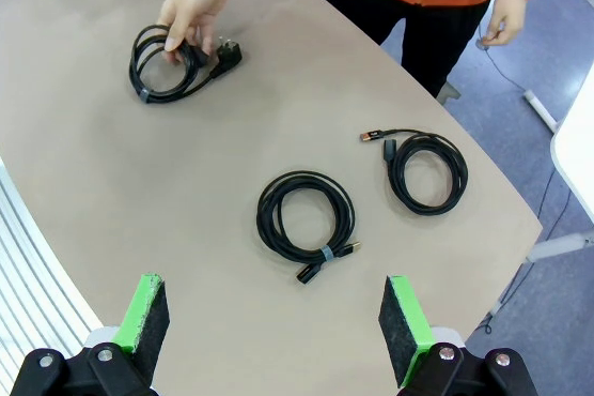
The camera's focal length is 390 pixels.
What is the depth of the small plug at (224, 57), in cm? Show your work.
Actual size ≈ 5.2 cm
Edge pixels: (212, 68), (238, 46)
Size in the image = √((238 - 212)² + (68 - 46)²) = 34 px
Distance from the camera = focal length × actual size / size in the image = 390 × 5.2 / 34 = 59.6 cm
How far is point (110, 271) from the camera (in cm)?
48.7
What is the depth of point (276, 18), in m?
0.610
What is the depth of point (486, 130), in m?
1.573
